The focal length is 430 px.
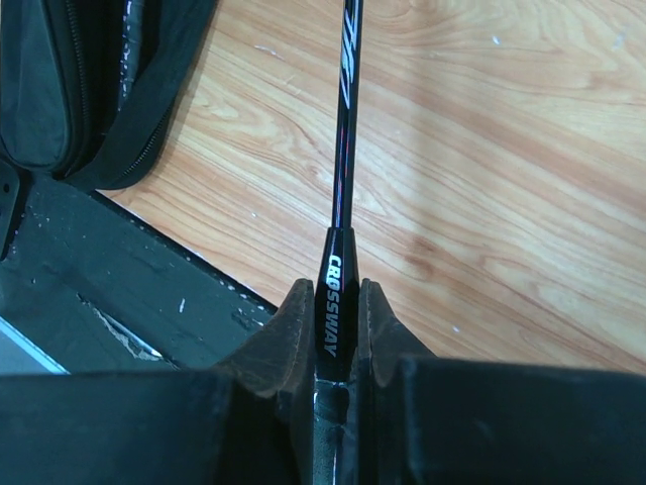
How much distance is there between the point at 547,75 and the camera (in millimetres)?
176

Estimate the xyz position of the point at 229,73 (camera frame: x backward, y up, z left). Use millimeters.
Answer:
(-231, 90, 49)

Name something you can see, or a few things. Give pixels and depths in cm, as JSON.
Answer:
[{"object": "racket", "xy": [344, 152], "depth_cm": 14.5}]

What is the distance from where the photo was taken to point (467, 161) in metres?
0.19

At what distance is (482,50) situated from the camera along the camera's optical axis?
18.4 centimetres

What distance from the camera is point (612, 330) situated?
0.18m

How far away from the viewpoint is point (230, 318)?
246 millimetres

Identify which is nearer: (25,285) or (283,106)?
(283,106)

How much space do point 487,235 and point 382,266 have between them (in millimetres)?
51

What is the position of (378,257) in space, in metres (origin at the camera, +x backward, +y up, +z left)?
(-0.211, -0.007, -0.027)

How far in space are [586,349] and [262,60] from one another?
205 millimetres

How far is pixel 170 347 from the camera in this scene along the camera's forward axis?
261 millimetres

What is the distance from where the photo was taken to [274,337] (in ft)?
0.32

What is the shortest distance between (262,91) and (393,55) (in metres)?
0.07

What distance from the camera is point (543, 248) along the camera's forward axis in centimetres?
18.3

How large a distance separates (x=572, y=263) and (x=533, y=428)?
0.17 m

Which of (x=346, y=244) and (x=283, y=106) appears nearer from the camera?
(x=346, y=244)

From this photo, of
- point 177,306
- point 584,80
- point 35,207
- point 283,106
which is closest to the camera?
point 584,80
